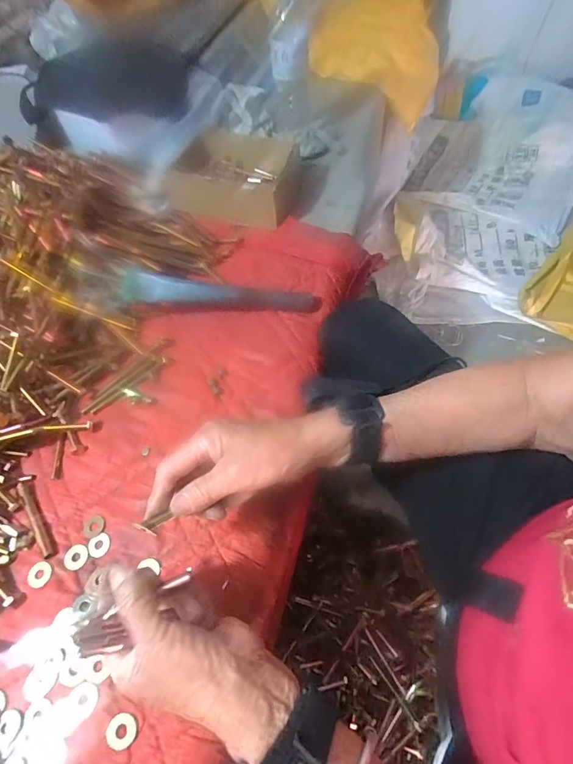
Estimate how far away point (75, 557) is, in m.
0.391
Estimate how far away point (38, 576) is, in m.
0.384
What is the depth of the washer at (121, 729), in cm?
31.9
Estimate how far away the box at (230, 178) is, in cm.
67.2
